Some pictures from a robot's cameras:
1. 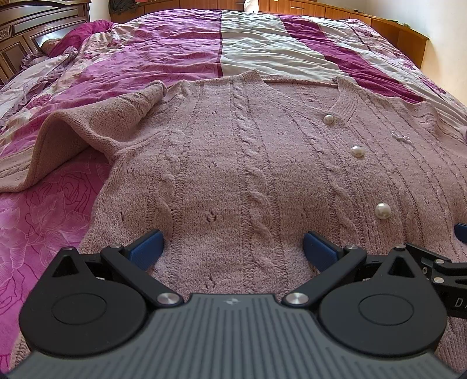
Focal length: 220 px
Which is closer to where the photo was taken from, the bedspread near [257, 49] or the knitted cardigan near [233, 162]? The knitted cardigan
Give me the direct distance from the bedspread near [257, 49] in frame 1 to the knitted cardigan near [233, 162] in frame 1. ~48.9 centimeters
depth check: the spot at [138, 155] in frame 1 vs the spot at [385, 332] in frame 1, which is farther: The spot at [138, 155] in frame 1
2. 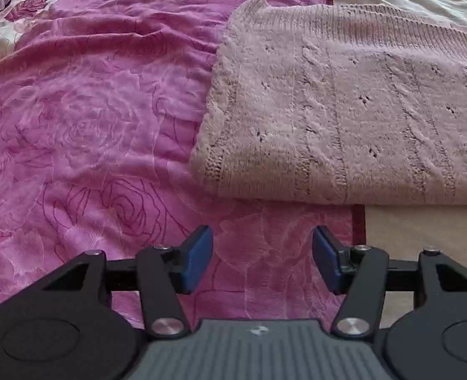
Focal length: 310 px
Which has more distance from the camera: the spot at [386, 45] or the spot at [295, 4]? The spot at [295, 4]
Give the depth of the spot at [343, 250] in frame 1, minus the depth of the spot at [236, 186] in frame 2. -8.8 centimeters
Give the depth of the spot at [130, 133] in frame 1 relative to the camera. ~21.8 centimeters
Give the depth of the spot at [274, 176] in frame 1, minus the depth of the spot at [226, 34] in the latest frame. -6.4 centimeters
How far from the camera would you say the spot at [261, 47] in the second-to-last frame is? ~54.5 centimeters
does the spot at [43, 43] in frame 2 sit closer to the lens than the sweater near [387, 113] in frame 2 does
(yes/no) No
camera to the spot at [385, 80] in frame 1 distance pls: ~40.0 centimeters
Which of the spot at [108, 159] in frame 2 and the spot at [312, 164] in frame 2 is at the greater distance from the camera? The spot at [108, 159] in frame 2
